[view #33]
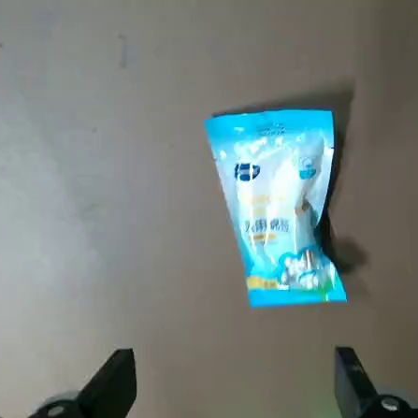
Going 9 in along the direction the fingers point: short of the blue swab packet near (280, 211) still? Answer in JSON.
{"estimate": false}

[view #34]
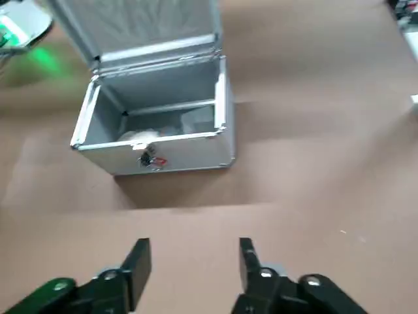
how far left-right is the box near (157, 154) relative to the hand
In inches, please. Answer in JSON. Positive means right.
{"right_in": -3.0}

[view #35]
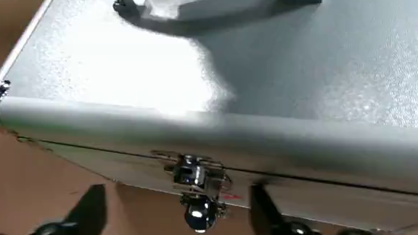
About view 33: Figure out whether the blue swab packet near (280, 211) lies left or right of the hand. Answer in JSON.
{"estimate": "right"}

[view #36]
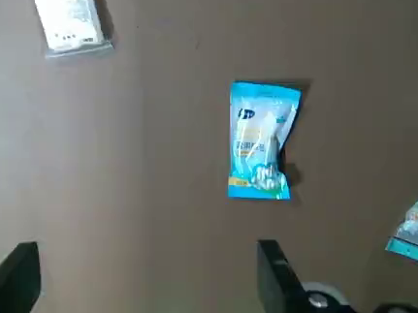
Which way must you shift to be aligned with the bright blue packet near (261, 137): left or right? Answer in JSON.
{"estimate": "right"}

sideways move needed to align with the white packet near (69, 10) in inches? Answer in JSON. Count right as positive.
{"right_in": -4.9}

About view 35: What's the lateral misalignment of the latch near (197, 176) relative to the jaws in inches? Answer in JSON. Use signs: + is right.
{"right_in": 0.4}

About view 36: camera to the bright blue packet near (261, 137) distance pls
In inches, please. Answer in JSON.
{"estimate_in": 20.8}

